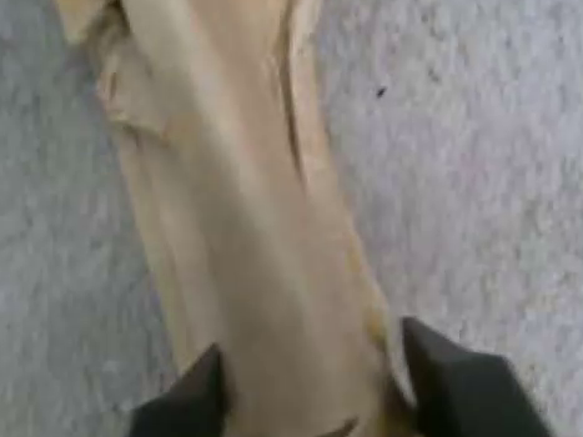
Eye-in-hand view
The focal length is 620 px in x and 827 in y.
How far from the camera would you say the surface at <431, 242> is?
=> 16.4 cm
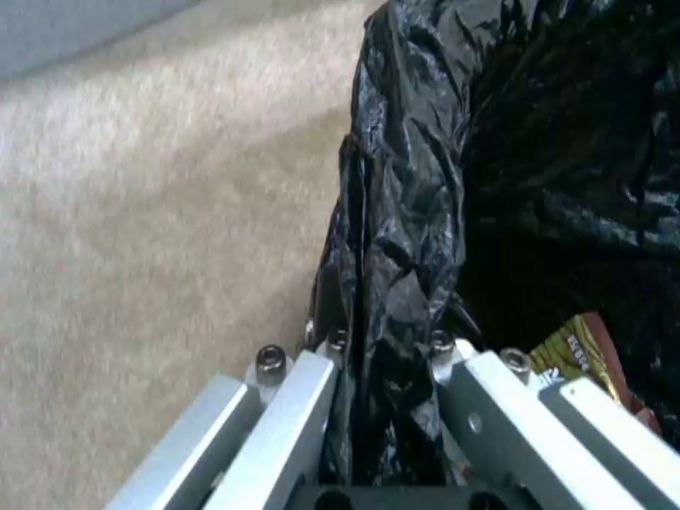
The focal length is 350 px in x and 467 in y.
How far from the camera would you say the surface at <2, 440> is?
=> 24.9 cm
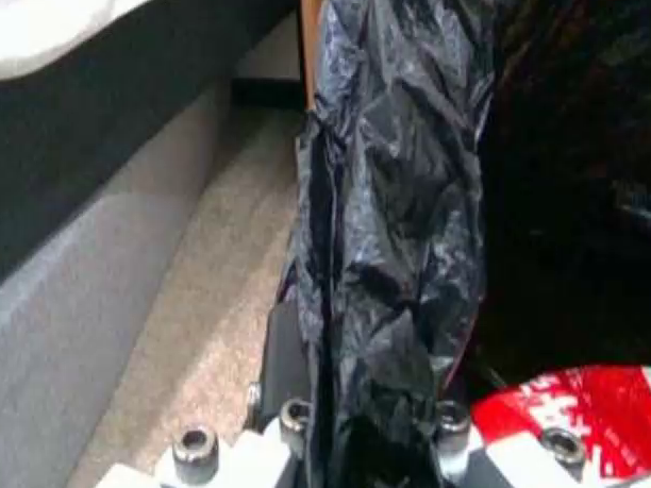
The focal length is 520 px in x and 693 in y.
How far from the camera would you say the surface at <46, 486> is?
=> 45.5 cm
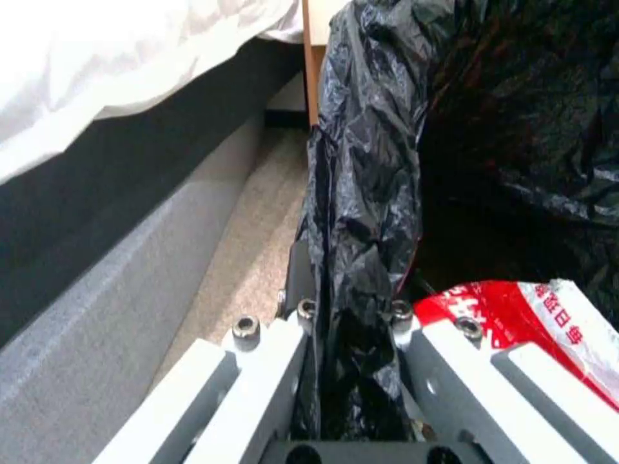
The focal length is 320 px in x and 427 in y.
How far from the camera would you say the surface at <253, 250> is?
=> 69.5 cm
